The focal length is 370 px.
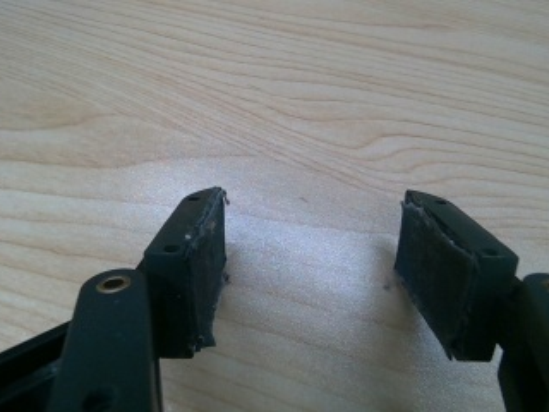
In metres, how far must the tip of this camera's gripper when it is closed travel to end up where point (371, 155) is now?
0.04

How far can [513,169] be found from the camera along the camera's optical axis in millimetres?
124

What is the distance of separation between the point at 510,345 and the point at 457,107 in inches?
3.91

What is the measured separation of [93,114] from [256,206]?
72 mm

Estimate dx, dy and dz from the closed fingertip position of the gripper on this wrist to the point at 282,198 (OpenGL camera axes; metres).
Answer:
(-0.009, 0.009, -0.007)

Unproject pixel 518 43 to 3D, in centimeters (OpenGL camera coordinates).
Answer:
(10.4, 6.9, -15.5)

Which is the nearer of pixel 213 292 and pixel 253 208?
pixel 213 292

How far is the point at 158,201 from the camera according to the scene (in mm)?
118

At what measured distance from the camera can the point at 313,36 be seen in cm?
15.7

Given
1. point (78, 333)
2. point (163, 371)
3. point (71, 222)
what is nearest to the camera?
point (78, 333)

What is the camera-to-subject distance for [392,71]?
5.80 inches

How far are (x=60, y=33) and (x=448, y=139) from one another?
163mm

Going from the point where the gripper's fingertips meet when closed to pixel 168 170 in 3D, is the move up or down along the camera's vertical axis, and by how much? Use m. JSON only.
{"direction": "up", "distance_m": 0.018}

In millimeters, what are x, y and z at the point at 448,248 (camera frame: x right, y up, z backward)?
(34, -8, -73)

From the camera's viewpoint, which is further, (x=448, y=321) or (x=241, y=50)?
(x=241, y=50)

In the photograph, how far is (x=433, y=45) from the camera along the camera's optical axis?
0.509 ft

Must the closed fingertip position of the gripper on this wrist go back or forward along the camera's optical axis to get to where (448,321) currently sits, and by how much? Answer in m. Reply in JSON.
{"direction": "back", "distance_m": 0.039}

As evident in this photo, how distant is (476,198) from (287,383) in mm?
82

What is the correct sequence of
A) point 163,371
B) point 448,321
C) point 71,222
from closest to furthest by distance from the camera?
point 448,321
point 163,371
point 71,222

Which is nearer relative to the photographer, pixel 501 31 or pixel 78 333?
pixel 78 333

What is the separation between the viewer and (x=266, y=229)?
0.372 feet

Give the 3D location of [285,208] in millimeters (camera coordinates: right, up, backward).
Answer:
(4, -1, -117)

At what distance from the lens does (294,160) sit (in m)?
0.13

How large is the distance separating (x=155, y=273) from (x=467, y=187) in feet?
0.34

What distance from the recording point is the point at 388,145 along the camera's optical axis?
0.13 m

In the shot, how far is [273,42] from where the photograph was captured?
0.16m

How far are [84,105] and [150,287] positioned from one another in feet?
0.34
